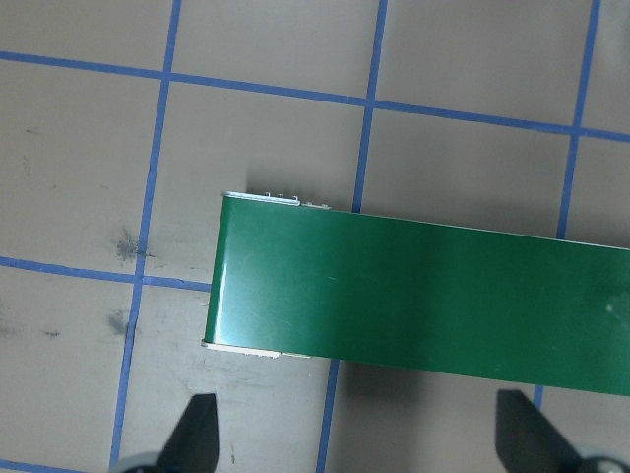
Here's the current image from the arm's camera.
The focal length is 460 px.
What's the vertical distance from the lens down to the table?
Around 21.0 in.
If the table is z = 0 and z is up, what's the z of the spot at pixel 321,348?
Around 2.9 in.
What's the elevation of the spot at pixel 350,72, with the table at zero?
Around 0.0 in.
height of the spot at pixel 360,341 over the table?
Around 2.9 in.
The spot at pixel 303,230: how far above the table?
Around 2.8 in.
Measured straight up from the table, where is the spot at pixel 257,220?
Around 2.8 in.
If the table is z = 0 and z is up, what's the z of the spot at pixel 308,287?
Around 2.8 in.
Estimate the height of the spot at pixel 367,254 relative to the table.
Around 2.8 in.
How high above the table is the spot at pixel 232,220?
Around 2.8 in.
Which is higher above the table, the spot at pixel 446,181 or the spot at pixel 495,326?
The spot at pixel 495,326.
